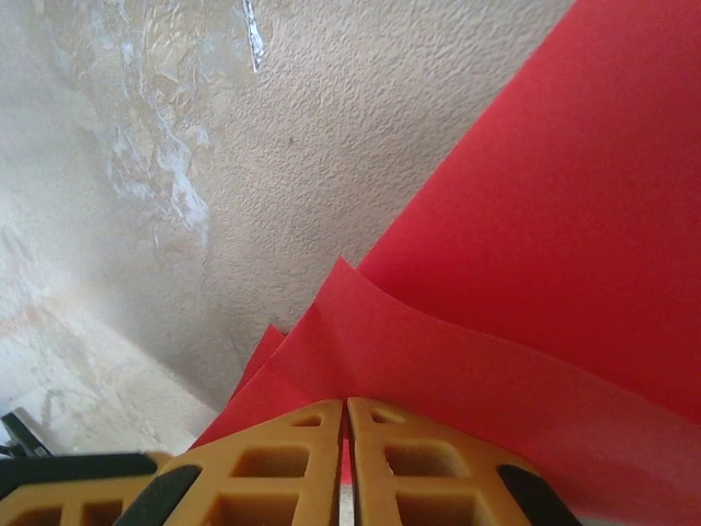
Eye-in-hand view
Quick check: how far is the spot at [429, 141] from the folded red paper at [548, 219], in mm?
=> My estimate is 19 millimeters.
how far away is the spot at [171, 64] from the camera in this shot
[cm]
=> The spot at [171, 64] sits about 8.3 centimeters away.
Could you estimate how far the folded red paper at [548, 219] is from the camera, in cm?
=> Somewhere near 5.1 centimeters.
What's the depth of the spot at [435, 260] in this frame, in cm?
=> Roughly 6.2 centimeters from the viewpoint.
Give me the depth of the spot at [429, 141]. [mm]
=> About 59 millimeters from the camera.
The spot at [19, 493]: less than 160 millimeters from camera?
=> yes
